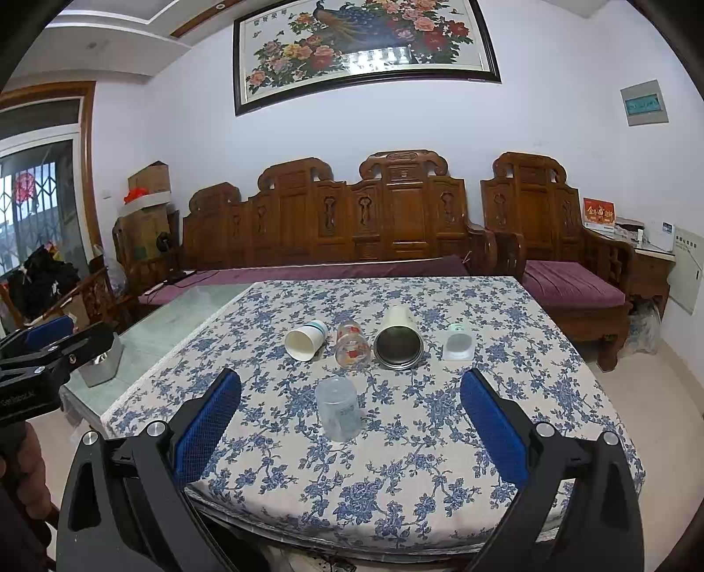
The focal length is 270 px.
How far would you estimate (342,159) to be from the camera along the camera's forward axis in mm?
1525

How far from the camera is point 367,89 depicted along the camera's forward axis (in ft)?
4.30

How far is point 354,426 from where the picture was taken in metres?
0.34

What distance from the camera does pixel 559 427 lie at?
282 millimetres

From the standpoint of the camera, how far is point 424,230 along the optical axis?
1483 millimetres

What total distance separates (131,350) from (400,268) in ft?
4.07

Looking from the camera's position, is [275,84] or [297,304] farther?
[275,84]

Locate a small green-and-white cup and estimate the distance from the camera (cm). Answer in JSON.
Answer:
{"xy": [459, 341], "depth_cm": 47.7}

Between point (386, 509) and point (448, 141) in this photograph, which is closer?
point (386, 509)

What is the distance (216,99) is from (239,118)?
0.34m

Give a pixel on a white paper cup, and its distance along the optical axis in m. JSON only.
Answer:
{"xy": [305, 339], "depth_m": 0.528}

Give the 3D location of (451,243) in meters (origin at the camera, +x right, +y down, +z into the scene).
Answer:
(0.573, -0.304, 1.447)

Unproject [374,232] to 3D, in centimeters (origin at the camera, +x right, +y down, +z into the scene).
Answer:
(14.0, -37.5, 155.8)

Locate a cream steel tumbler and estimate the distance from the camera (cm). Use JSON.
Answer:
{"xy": [398, 339], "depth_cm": 50.8}

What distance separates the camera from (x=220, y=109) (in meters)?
1.53

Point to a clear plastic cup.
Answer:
(338,414)

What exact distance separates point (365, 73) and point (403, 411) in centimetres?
179.7

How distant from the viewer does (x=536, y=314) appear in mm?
589

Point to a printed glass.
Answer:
(352, 344)

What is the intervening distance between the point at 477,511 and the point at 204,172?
2.36 m

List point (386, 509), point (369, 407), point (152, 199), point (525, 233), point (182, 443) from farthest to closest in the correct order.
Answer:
point (152, 199), point (525, 233), point (369, 407), point (386, 509), point (182, 443)

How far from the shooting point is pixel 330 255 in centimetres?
164.6
